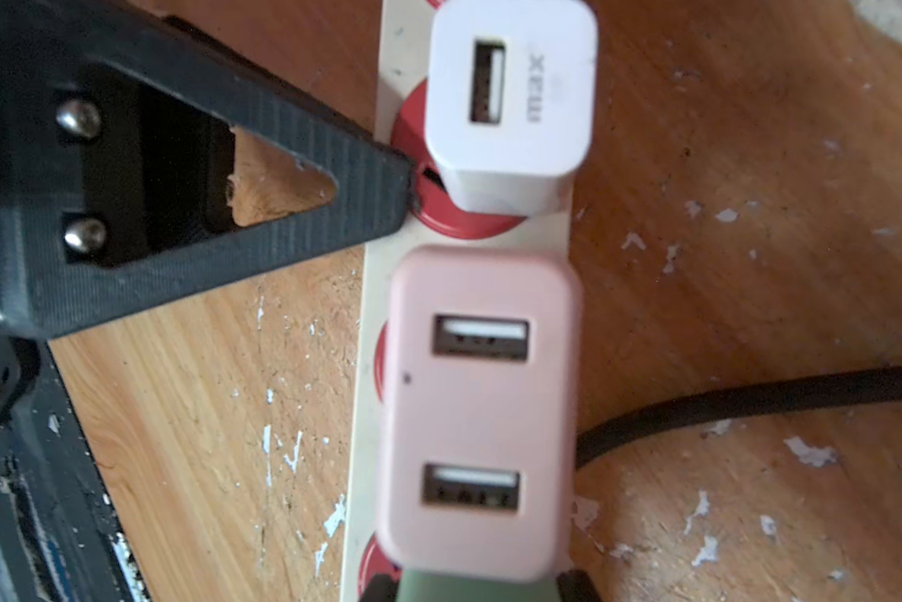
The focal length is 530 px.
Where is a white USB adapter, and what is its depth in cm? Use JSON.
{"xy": [512, 44], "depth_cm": 6.9}
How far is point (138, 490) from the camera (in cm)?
25.3
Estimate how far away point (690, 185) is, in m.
0.137
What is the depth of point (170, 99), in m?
0.122
